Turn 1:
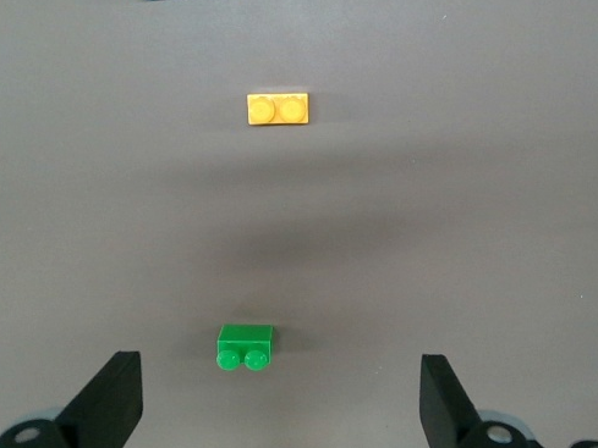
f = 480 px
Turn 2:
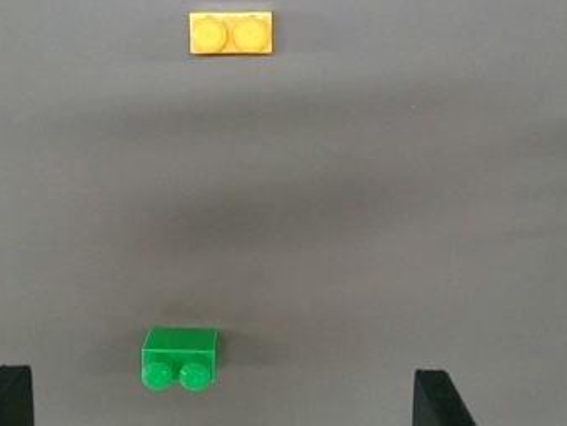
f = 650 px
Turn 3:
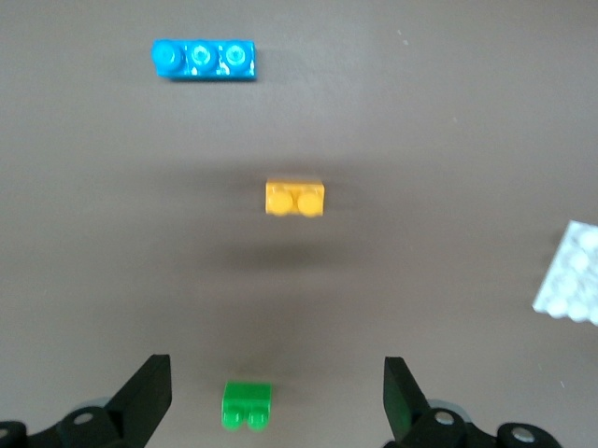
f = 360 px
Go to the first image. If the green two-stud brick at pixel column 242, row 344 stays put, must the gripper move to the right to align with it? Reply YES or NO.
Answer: NO.
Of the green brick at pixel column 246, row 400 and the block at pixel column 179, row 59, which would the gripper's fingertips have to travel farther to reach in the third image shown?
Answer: The green brick.
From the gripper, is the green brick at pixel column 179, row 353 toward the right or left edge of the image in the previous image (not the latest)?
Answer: Left.
